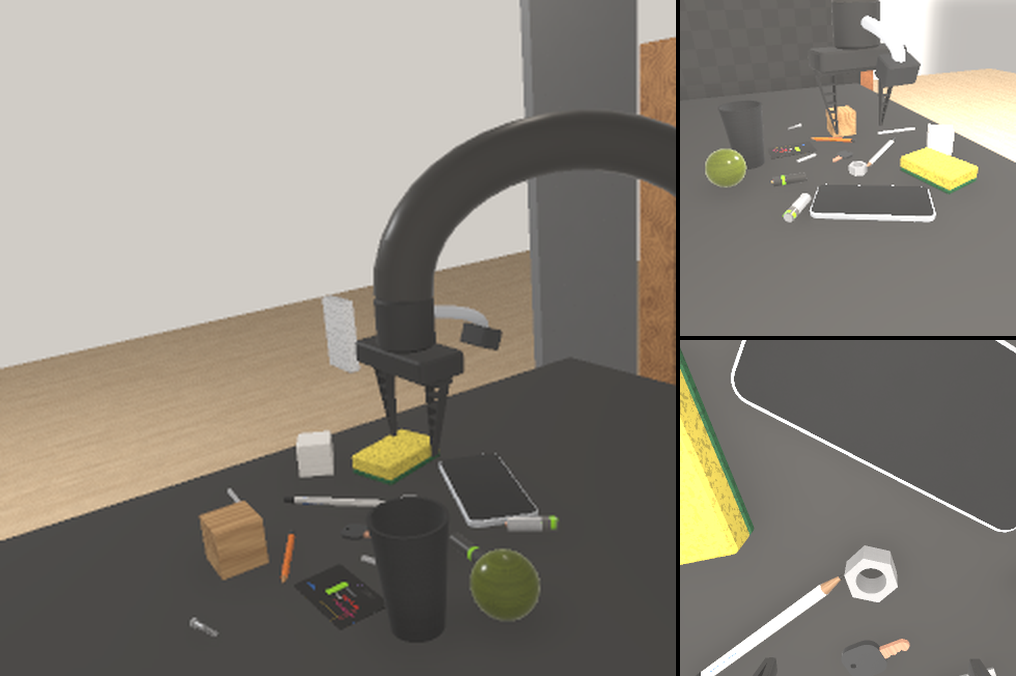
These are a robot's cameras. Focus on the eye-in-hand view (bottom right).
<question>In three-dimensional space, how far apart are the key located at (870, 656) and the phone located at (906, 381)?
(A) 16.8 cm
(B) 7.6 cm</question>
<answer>A</answer>
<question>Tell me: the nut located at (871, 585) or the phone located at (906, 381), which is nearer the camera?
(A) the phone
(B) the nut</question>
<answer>A</answer>
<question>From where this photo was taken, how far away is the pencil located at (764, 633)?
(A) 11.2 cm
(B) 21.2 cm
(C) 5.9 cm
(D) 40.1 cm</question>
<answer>B</answer>
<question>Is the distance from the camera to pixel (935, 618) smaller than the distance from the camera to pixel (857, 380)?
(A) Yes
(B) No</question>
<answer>B</answer>
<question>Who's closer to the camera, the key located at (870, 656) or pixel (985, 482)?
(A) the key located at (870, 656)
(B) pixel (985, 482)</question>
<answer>B</answer>
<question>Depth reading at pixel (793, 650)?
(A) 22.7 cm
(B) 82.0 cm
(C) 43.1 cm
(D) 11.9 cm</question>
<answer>A</answer>
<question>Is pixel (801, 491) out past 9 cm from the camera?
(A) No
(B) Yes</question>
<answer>B</answer>
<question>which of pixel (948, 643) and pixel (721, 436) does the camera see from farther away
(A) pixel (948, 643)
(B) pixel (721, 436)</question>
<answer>A</answer>
